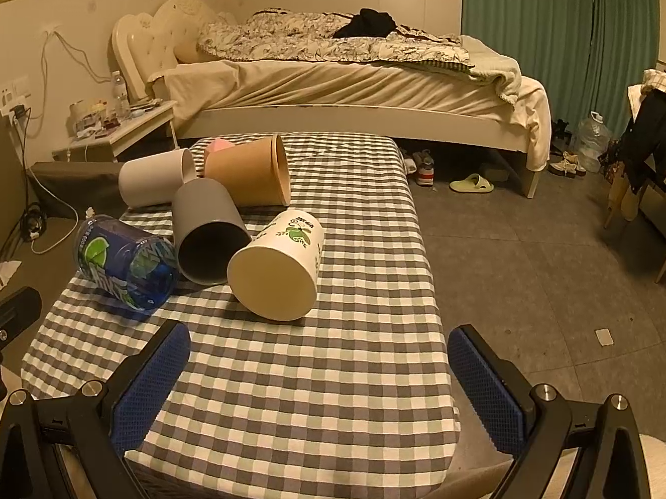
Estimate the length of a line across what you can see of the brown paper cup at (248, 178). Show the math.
Real span ≈ 7.3 cm
Edge pixels: (239, 144), (255, 205)
Span in pixels = √((255 − 239)² + (205 − 144)²) = 63 px
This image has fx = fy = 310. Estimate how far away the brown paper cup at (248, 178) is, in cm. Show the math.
Depth = focal length × real span ÷ span in pixels = 310 × 7.3 ÷ 63 = 35.9 cm
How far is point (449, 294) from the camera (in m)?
0.905
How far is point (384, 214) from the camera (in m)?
0.361
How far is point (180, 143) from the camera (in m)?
1.442
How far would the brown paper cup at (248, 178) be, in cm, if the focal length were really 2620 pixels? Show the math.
Depth = focal length × real span ÷ span in pixels = 2620 × 7.3 ÷ 63 = 303.6 cm
